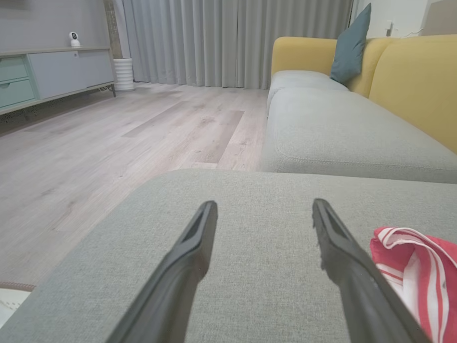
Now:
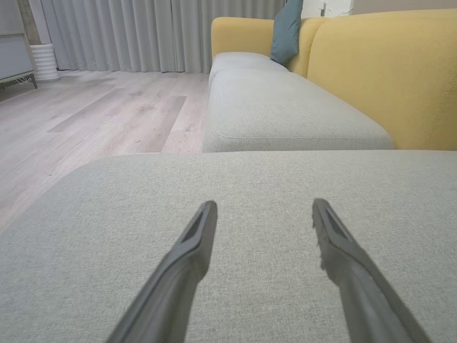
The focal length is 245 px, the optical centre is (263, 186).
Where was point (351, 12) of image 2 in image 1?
[421, 33]
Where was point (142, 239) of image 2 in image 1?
[217, 261]
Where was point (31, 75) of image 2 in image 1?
[112, 85]
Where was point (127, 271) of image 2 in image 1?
[204, 295]
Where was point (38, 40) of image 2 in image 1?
[120, 55]
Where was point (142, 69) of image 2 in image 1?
[206, 84]
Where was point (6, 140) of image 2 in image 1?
[87, 141]
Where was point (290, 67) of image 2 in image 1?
[350, 87]
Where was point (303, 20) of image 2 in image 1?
[368, 40]
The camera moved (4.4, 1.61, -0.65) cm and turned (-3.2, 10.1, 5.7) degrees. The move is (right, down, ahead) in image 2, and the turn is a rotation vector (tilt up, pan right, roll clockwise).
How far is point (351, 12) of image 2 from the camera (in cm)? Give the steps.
Match in image 1: (421, 33)
Lens distortion: too large to triangulate
Depth: about 160.5 cm
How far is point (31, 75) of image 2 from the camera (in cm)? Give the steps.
Match in image 1: (112, 85)
Lens distortion: too large to triangulate
Depth: about 222.3 cm
